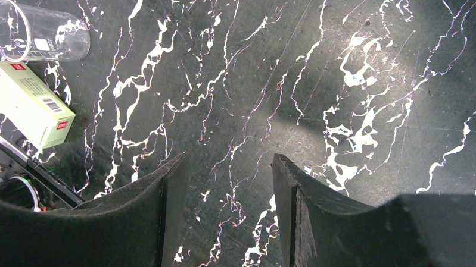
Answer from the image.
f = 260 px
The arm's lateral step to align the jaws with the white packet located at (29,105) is twenty-five centimetres left.
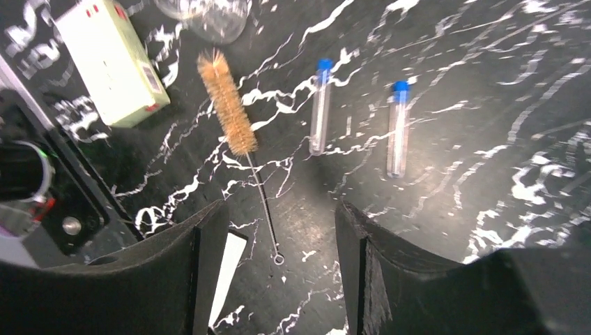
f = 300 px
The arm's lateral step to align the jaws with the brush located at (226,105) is five centimetres left.
